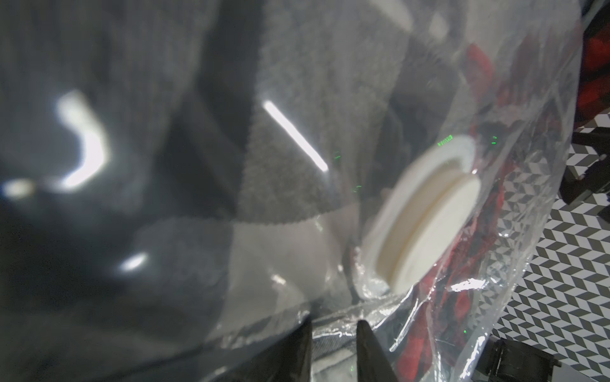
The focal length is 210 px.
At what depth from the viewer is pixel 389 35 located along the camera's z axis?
2.40 inches

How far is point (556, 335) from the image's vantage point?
0.589 m

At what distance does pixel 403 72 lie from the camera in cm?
6.8

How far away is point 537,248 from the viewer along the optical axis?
0.554 m

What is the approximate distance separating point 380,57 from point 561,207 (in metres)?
0.730

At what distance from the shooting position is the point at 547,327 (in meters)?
0.596

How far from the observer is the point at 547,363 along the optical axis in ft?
1.076

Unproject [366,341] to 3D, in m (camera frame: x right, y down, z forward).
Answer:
(0.020, 0.049, 0.076)

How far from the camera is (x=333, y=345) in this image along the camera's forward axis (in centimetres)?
10.4

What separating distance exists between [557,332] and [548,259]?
0.214m

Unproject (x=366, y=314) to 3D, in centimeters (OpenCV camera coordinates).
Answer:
(3.1, 6.1, 11.6)

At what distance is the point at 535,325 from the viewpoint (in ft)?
2.021

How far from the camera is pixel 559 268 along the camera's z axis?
535mm

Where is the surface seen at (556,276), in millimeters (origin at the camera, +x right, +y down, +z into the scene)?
(634, 196, 545)
